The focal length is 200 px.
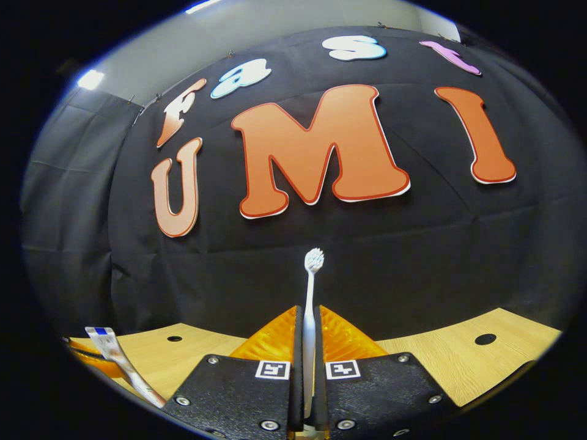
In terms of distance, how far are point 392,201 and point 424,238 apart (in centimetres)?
10.4

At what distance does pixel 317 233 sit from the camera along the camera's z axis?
0.38 metres

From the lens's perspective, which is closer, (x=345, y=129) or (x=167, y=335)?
(x=345, y=129)

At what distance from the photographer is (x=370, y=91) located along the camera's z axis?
32.2cm

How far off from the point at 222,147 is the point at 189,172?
13.1 cm

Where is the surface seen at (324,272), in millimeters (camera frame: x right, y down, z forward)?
(61, 120, 375)

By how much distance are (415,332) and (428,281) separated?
150 millimetres

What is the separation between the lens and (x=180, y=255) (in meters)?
0.52

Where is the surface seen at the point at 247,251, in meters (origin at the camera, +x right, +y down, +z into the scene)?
(-0.105, 0.080, 0.430)

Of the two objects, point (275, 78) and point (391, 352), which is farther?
point (275, 78)

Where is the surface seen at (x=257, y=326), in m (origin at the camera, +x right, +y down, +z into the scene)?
(-0.099, 0.310, 0.434)

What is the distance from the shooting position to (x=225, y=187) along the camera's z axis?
0.44 m

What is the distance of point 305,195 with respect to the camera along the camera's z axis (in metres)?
0.38

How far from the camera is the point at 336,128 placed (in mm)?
349

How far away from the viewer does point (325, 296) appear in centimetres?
37.6

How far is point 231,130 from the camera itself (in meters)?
0.43

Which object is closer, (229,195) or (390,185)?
(390,185)

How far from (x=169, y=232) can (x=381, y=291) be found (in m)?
0.61

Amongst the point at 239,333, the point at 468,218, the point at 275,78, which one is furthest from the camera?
the point at 239,333

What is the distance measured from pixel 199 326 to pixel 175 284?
178 mm

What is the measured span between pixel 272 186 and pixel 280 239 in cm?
12.7

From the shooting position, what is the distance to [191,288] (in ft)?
1.67

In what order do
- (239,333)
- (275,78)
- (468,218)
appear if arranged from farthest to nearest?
(239,333)
(275,78)
(468,218)
